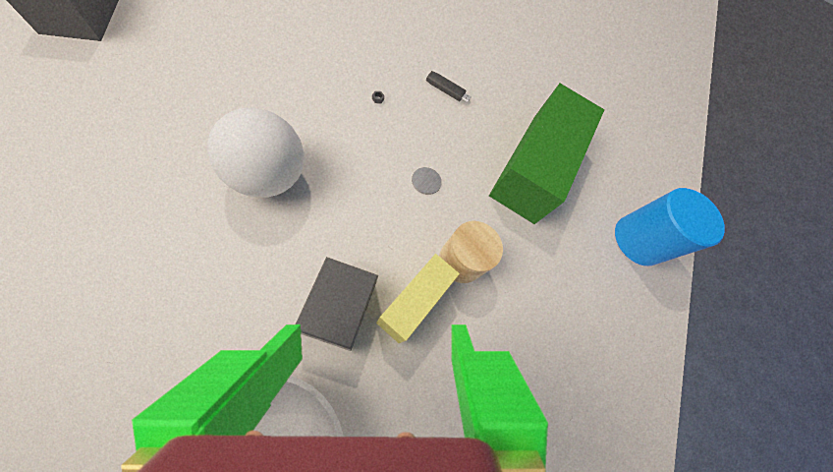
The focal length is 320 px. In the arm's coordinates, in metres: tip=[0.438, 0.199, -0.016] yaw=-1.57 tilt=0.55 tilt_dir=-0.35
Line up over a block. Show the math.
Block: pixel (337, 304)
Where the gripper would land: (368, 347)
Gap right in the picture ≈ -0.021 m
Gap up in the picture ≈ 0.022 m
Picture right, in the arm's axes = (cos(yaw), sin(yaw)) = (cos(-1.57), sin(-1.57)) = (0.001, -1.000)
Picture up, in the arm's axes = (-sin(yaw), cos(yaw)) = (1.000, 0.001)
Move = gap right * picture right + gap up * picture up = -0.021 * (0.001, -1.000) + 0.022 * (1.000, 0.001) = (0.022, 0.021) m
Goal = tip + move = (0.438, 0.199) + (0.022, 0.021) = (0.460, 0.220) m
Length of the move = sqrt(0.022^2 + 0.021^2) = 0.030 m
Lined up already (within 0.02 m)? 0.030 >= 0.02, so no
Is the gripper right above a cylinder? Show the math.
Cylinder: pixel (472, 251)
Where the gripper would land: (368, 347)
Gap right in the picture ≈ 0.062 m
Gap up in the picture ≈ 0.058 m
Picture right, in the arm's axes = (cos(yaw), sin(yaw)) = (cos(-1.57), sin(-1.57)) = (0.001, -1.000)
Picture up, in the arm's axes = (-sin(yaw), cos(yaw)) = (1.000, 0.001)
Move = gap right * picture right + gap up * picture up = 0.062 * (0.001, -1.000) + 0.058 * (1.000, 0.001) = (0.058, -0.062) m
Goal = tip + move = (0.438, 0.199) + (0.058, -0.062) = (0.496, 0.137) m
Length of the move = sqrt(0.058^2 + (-0.062)^2) = 0.085 m
Lined up (within 0.02 m)? 0.085 >= 0.02, so no
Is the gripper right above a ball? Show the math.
Ball: pixel (255, 152)
Where the gripper would land: (368, 347)
Gap right in the picture ≈ -0.074 m
Gap up in the picture ≈ 0.104 m
Picture right, in the arm's axes = (cos(yaw), sin(yaw)) = (cos(-1.57), sin(-1.57)) = (0.001, -1.000)
Picture up, in the arm's axes = (-sin(yaw), cos(yaw)) = (1.000, 0.001)
Move = gap right * picture right + gap up * picture up = -0.074 * (0.001, -1.000) + 0.104 * (1.000, 0.001) = (0.104, 0.074) m
Goal = tip + move = (0.438, 0.199) + (0.104, 0.074) = (0.542, 0.273) m
Length of the move = sqrt(0.104^2 + 0.074^2) = 0.128 m
Lined up (within 0.02 m)? 0.128 >= 0.02, so no
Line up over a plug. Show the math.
Plug: pixel (447, 87)
Where the gripper would land: (368, 347)
Gap right in the picture ≈ 0.059 m
Gap up in the picture ≈ 0.228 m
Picture right, in the arm's axes = (cos(yaw), sin(yaw)) = (cos(-1.57), sin(-1.57)) = (0.001, -1.000)
Picture up, in the arm's axes = (-sin(yaw), cos(yaw)) = (1.000, 0.001)
Move = gap right * picture right + gap up * picture up = 0.059 * (0.001, -1.000) + 0.228 * (1.000, 0.001) = (0.228, -0.059) m
Goal = tip + move = (0.438, 0.199) + (0.228, -0.059) = (0.666, 0.140) m
Length of the move = sqrt(0.228^2 + (-0.059)^2) = 0.236 m
Lined up already (within 0.02 m)? 0.236 >= 0.02, so no
